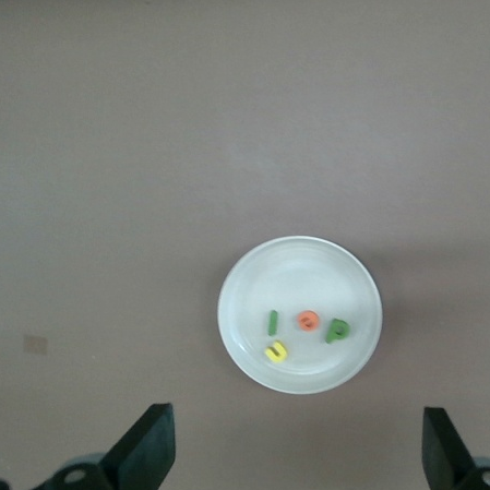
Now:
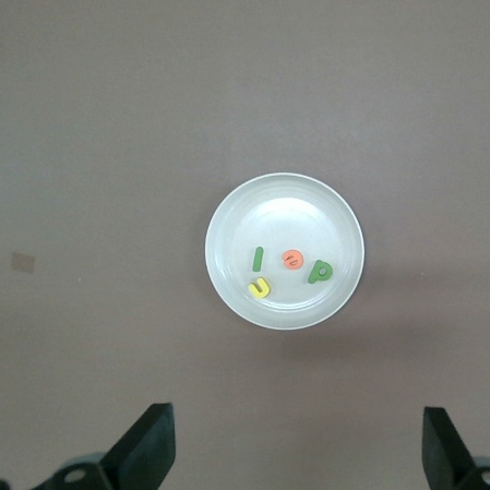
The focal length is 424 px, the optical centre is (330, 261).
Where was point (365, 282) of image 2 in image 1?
[383, 336]
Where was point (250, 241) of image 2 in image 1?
[263, 305]
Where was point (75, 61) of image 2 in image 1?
[73, 140]
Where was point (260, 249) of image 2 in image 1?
[274, 312]
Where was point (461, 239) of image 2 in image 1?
[478, 285]
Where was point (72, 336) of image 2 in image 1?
[90, 414]
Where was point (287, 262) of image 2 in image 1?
[303, 323]
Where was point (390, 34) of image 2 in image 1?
[388, 85]
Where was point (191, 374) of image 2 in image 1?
[214, 444]
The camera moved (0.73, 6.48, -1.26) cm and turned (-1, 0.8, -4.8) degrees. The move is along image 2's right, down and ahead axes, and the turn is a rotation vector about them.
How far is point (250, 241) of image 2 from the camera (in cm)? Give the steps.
Same point in image 1: (263, 305)
Lens distortion: small
Corrected for the turn = (263, 305) rotated by (1, -0.8, 4.8) degrees = (254, 292)
Shift in y = 292 - 241 = 51 px
Pixels from centre = 292 - 261 = 31 px
Depth = (focal length × move down - pixels from centre × move ahead) / shift = (424 × 6.48 - 31 × (-1.26)) / 51 = (2747.52 - (-39.06)) / 51 = 2786.58 / 51 = 54.6 cm
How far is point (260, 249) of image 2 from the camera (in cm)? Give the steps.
Same point in image 1: (274, 312)
Lens distortion: small
Corrected for the turn = (274, 312) rotated by (1, -0.8, 4.8) degrees = (264, 300)
Shift in y = 300 - 249 = 51 px
Pixels from centre = 300 - 261 = 39 px
Depth = (focal length × move down - pixels from centre × move ahead) / shift = (424 × 6.48 - 39 × (-1.26)) / 51 = (2747.52 - (-49.14)) / 51 = 2796.66 / 51 = 54.8 cm
